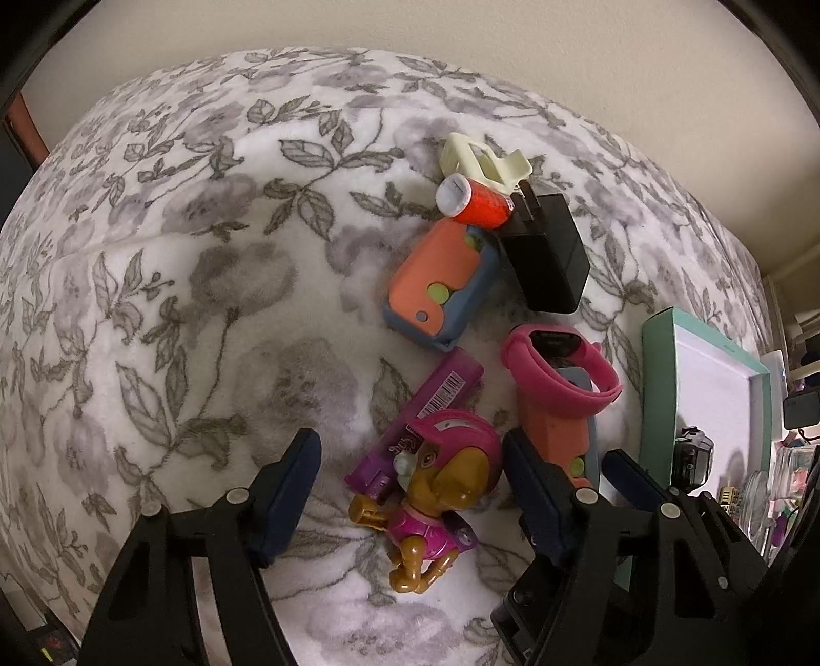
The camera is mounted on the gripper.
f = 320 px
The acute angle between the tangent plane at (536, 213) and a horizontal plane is 39°.
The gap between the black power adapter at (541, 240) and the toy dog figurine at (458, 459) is 2.9 inches.
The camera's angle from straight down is 20°.
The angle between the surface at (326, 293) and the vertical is 90°.
